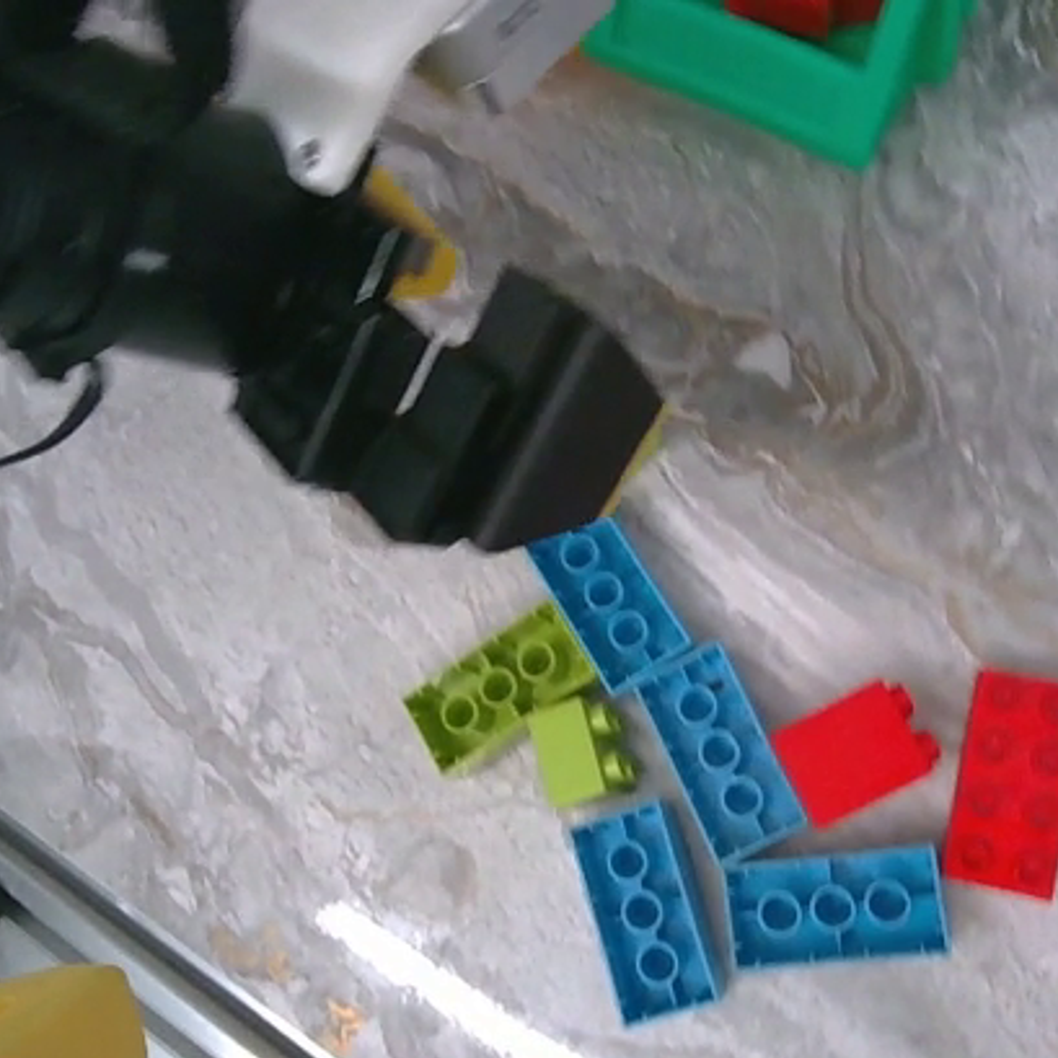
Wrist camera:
If this photo were mirrored horizontally, would the small blue brick at pixel [629, 632] appear to the right or left of the red rectangular plastic brick at pixel [1025, 725]? -> right
If crop_x is updated from the light blue brick at pixel [704, 717]'s center x to the red rectangular plastic brick at pixel [1025, 725]'s center x, does the crop move toward the right or left? -> right
If you stood in front of the camera, facing it, which way, left or right, would you turn your head to look straight at the green open-top plastic bin at pixel [831, 97]? -> left
